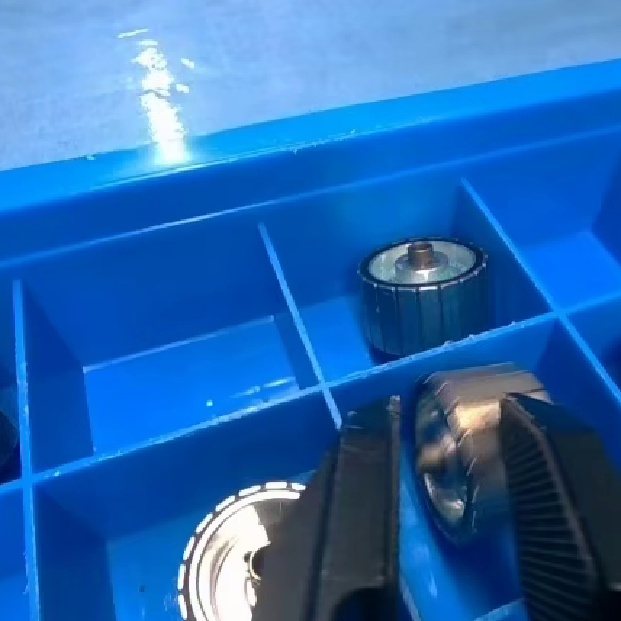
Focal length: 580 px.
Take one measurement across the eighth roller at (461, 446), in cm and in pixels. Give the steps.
Actual span ≈ 3.4 cm
Edges: (432, 518), (496, 365)
Apparent span = √((496 - 432)² + (518 - 365)²) = 166 px
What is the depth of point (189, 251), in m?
0.130
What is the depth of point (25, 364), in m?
0.111
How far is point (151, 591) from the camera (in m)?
0.124
